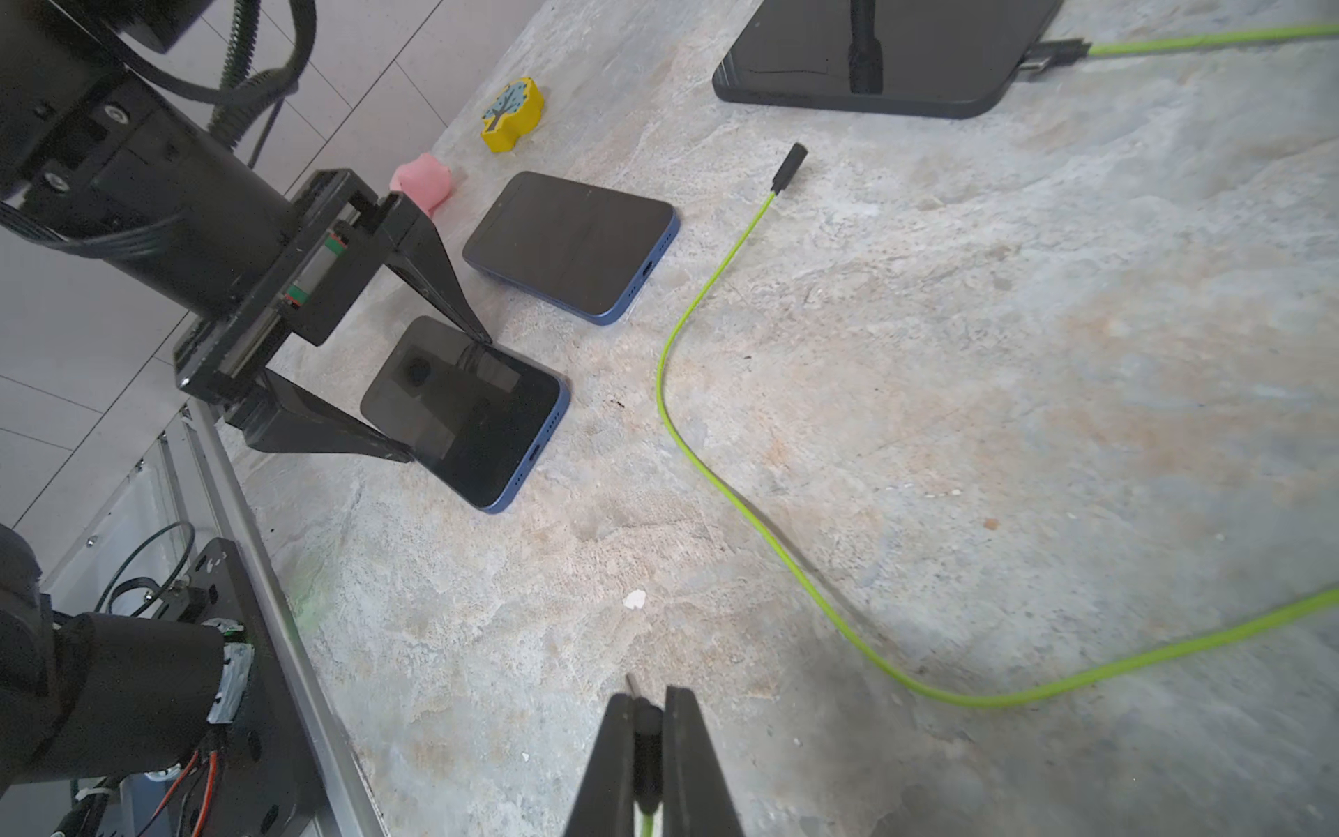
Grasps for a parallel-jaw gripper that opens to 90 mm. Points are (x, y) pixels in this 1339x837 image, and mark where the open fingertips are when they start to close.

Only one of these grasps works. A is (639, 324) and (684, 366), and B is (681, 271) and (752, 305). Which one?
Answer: B

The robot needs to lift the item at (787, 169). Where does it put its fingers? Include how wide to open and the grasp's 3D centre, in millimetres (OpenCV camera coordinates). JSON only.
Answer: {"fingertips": [[708, 262], [748, 279]], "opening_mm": 25, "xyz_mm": [37, -75, 219]}

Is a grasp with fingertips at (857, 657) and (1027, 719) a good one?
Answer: No

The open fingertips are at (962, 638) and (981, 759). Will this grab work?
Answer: Yes

